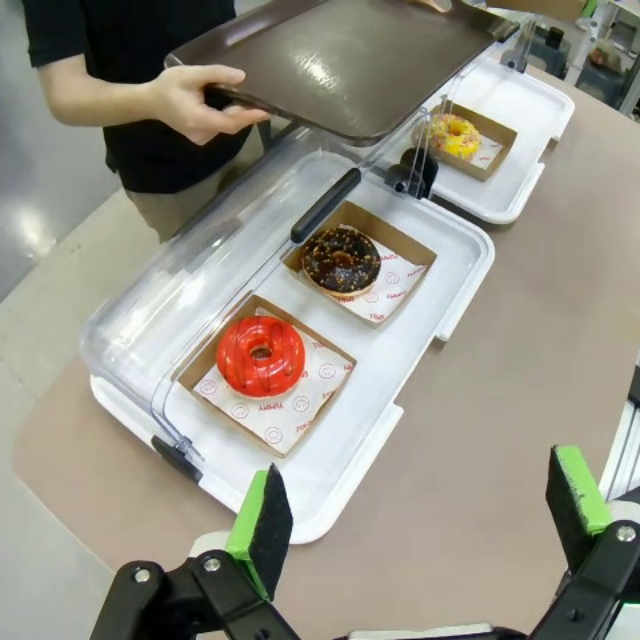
the red glazed donut at 260,359 width	0.09 m
camera-nearest of the red glazed donut at 260,359 and the chocolate donut at 340,259	the red glazed donut
